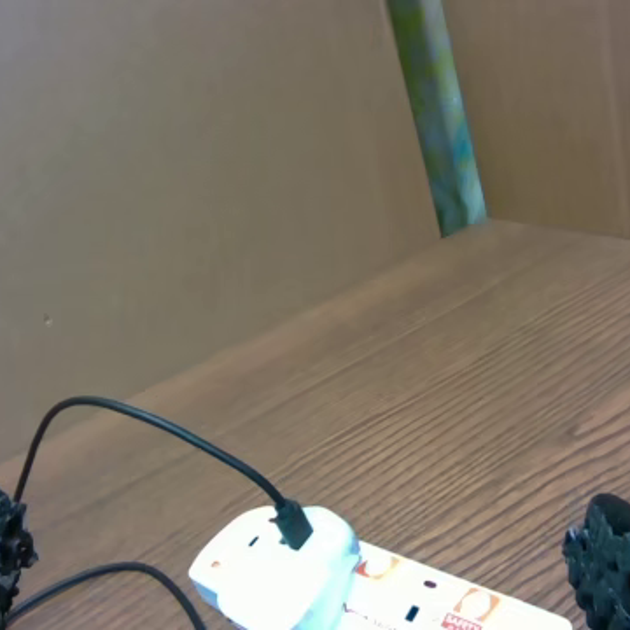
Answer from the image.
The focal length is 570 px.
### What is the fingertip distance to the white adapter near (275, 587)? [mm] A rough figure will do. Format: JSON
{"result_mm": 192}

